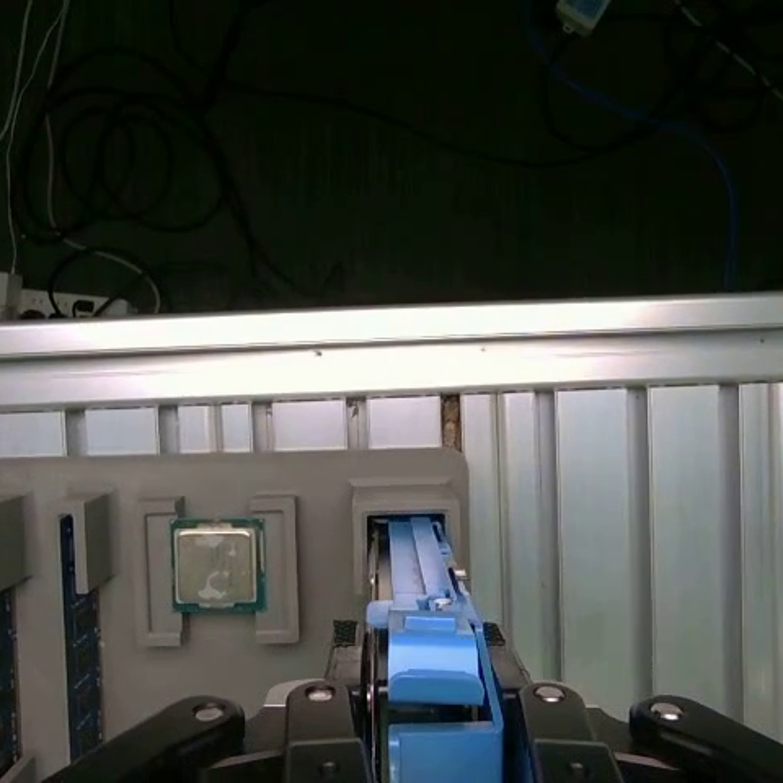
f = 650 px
Would a ruler show the processor chip at (219, 568) as wider than 80 mm? Reply YES or NO. NO
How far away from the viewer does the processor chip at (219, 568) sit? 254 mm
depth from camera for the disk at (436, 663) 117 mm
